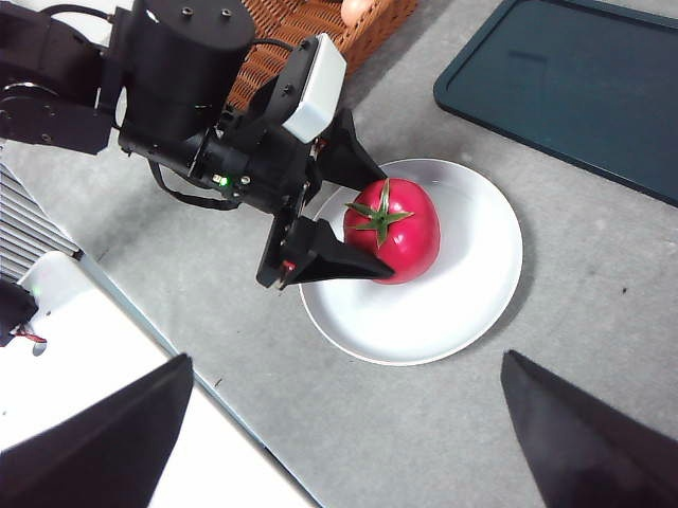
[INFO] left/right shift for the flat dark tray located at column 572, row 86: 20 centimeters right.
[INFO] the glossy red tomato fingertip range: 22 centimeters.
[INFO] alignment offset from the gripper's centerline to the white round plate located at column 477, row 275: 10 centimeters right / 8 centimeters down.
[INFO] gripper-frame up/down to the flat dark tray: 6 centimeters up.
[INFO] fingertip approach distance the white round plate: 24 centimeters.
